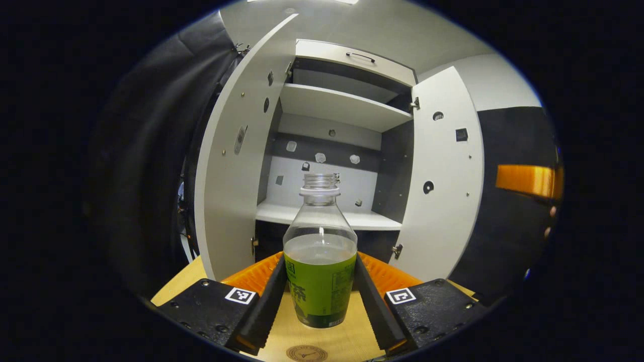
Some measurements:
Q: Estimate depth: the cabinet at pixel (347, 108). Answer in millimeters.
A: 545 millimeters
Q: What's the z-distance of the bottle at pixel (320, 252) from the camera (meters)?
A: 0.10 meters
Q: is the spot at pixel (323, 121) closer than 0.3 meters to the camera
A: No
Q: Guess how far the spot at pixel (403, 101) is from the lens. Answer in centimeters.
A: 54 centimeters
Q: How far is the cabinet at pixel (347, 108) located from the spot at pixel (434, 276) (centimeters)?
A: 69 centimeters
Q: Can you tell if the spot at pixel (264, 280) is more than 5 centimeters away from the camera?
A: Yes
